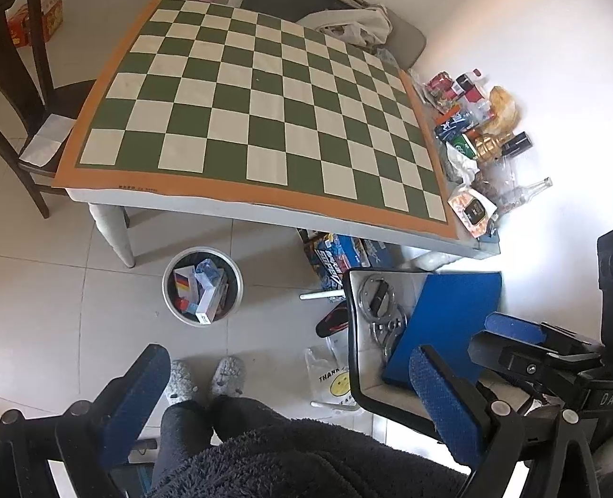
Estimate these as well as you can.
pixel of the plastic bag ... <331, 380>
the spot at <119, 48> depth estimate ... 43.7cm
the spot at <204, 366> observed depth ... 99.8cm
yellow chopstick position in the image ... not in the image
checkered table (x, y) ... <258, 96>
